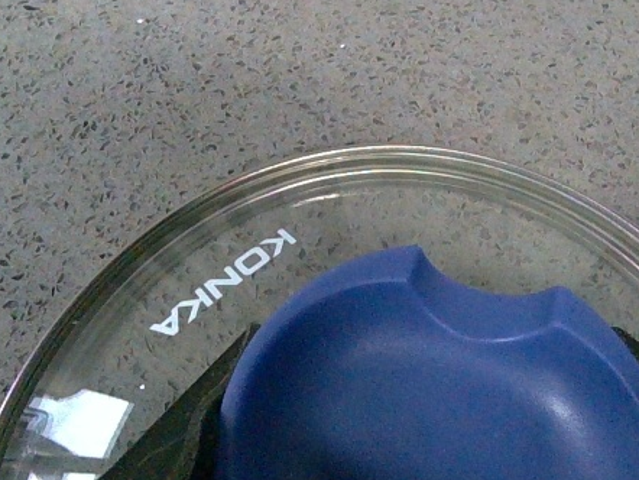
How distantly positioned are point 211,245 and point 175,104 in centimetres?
5.3

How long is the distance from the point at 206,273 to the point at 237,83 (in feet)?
0.22

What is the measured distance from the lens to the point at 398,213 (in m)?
0.15

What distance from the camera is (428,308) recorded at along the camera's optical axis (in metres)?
0.08

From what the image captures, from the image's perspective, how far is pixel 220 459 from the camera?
7.3cm

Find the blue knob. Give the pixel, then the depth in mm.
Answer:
[447,422], 80 mm

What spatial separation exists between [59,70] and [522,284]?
0.495ft

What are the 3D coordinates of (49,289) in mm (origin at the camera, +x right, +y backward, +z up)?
(-65, -146, -12)

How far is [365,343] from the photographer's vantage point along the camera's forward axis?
83 millimetres

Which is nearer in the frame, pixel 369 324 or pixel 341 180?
pixel 369 324

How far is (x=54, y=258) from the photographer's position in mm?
151

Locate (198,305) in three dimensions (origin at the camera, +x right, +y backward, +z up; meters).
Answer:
(-0.028, -0.139, -0.015)

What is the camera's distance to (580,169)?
0.526 feet

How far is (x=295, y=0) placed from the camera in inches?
7.76

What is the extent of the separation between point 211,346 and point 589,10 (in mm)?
170

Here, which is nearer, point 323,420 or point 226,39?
point 323,420

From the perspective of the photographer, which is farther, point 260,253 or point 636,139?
point 636,139

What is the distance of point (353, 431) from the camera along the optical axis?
8.0 centimetres
